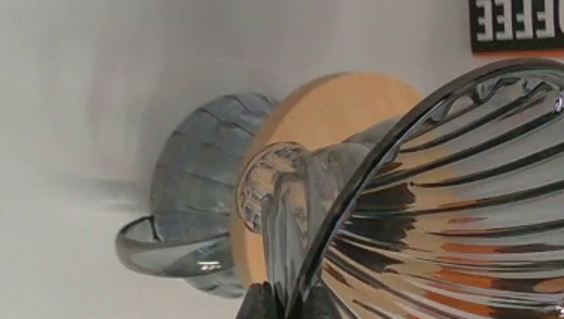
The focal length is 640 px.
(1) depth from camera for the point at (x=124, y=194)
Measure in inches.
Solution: Roughly 12.8 in.
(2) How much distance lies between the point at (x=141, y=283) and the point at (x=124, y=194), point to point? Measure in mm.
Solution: Roughly 49 mm.
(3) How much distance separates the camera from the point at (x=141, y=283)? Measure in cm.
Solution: Roughly 33.4 cm.
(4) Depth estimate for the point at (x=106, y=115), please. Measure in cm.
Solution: Roughly 31.7 cm.
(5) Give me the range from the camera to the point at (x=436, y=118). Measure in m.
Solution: Roughly 0.149 m.
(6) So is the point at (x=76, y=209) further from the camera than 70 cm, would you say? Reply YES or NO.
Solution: NO.
